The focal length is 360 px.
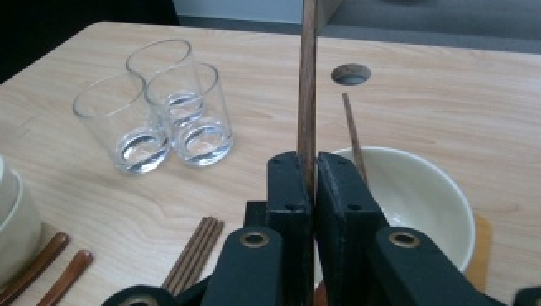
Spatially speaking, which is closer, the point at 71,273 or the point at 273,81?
the point at 71,273

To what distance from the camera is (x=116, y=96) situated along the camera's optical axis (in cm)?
38.7

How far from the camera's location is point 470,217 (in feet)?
0.693

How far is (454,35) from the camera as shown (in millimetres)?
1523

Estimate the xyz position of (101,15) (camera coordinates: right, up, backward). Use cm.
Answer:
(-72.8, 59.2, -156.2)

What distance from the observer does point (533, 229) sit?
0.271 metres

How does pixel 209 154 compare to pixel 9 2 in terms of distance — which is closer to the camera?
pixel 209 154

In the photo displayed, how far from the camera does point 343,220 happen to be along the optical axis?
0.245 ft

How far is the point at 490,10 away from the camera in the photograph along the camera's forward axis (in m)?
1.611

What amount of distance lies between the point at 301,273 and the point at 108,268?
0.937 ft

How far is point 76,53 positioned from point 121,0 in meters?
1.134

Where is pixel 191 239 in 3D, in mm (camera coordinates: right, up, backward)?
(-69, -76, -314)

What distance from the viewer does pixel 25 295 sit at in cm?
30.5

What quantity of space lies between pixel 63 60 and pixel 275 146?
1.518ft

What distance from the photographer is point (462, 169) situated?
322 mm

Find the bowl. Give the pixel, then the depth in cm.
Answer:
(422,200), 25.5 cm

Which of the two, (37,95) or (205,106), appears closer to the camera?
(205,106)

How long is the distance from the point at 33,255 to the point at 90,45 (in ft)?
1.457
